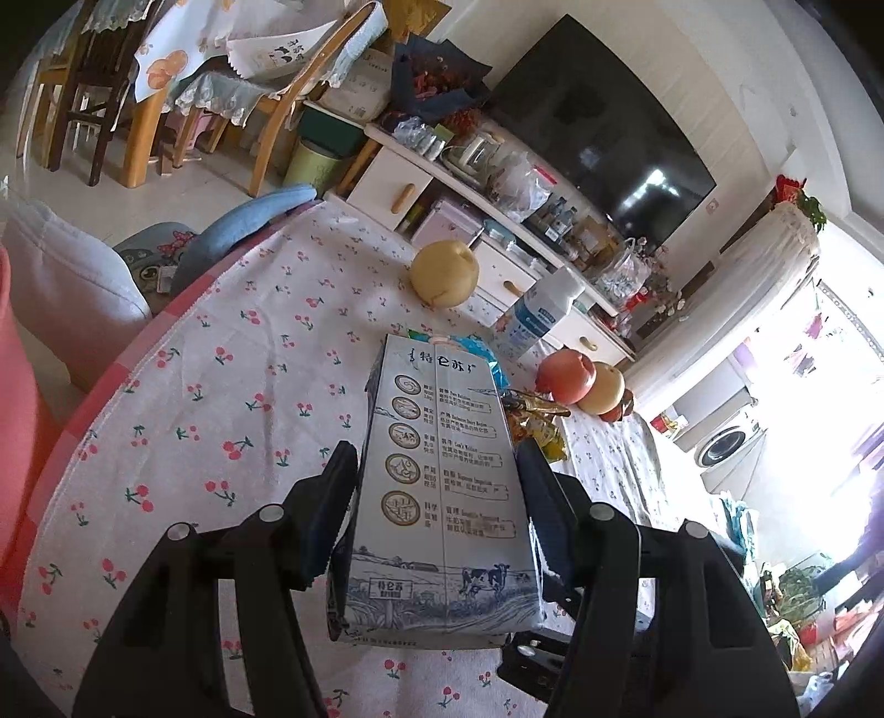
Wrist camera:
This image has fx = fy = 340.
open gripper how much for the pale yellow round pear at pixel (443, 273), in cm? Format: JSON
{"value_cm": 7.8}
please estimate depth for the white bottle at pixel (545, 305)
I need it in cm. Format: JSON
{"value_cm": 37.9}
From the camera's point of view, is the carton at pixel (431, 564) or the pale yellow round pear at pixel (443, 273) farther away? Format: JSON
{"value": "pale yellow round pear"}
